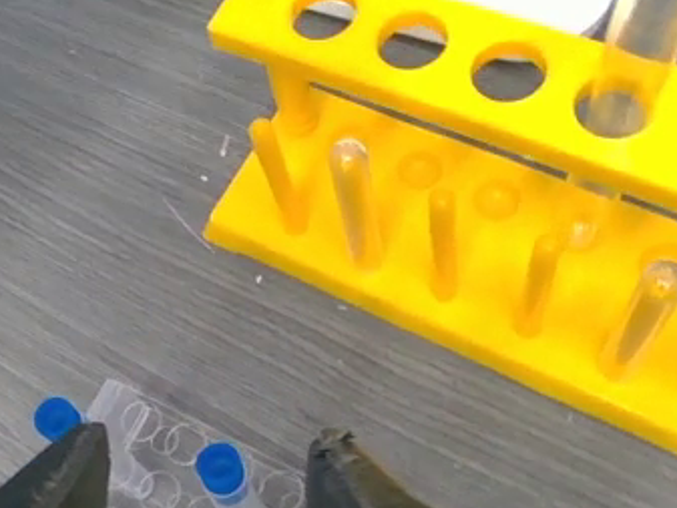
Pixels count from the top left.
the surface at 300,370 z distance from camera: 33.4 cm
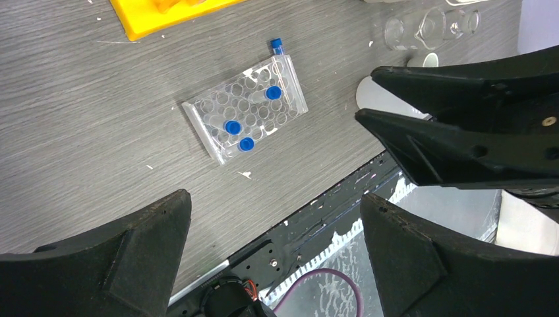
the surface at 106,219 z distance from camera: 30.4 cm
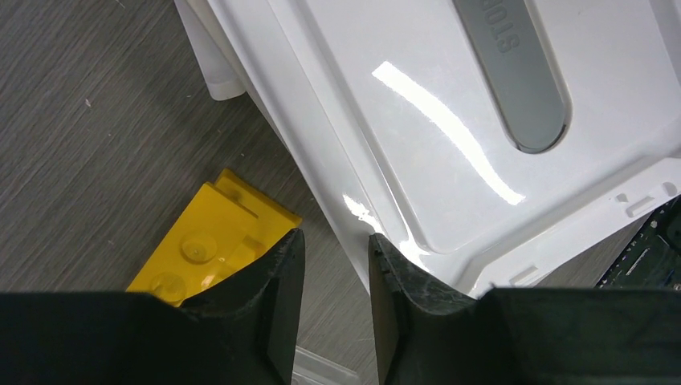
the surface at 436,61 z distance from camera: 18.2 cm
